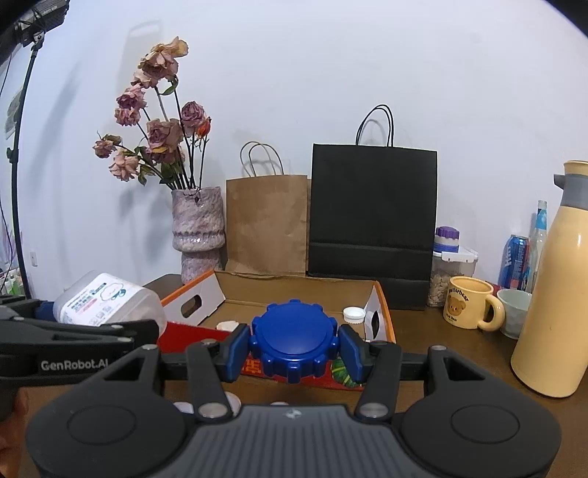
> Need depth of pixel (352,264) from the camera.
around 54.5 centimetres
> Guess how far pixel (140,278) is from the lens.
around 83.0 centimetres
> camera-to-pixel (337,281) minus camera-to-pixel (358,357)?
around 40.3 centimetres
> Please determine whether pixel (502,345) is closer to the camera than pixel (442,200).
yes
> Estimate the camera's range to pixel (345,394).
around 30.1 centimetres
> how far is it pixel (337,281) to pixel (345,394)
around 24.2 centimetres
